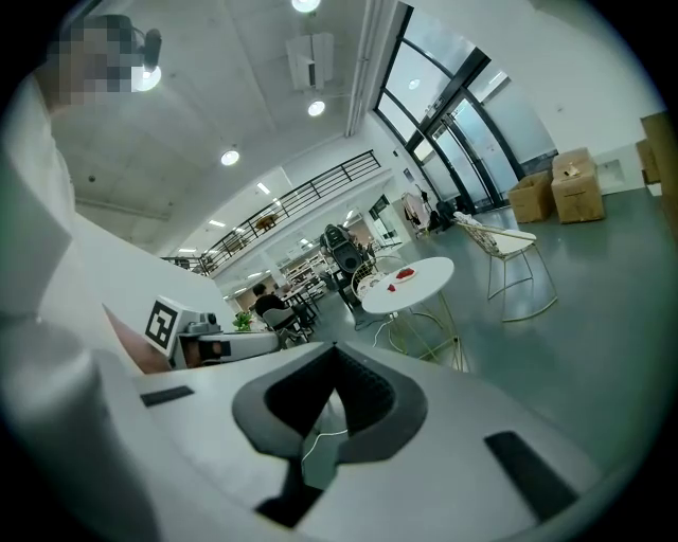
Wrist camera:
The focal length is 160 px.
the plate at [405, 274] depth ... 0.8 meters
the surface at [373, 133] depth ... 4.5 meters
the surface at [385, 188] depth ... 6.0 meters
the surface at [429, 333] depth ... 1.2 meters
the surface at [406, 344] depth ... 1.2 meters
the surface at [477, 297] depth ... 1.2 meters
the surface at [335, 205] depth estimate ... 5.1 meters
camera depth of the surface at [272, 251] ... 5.2 meters
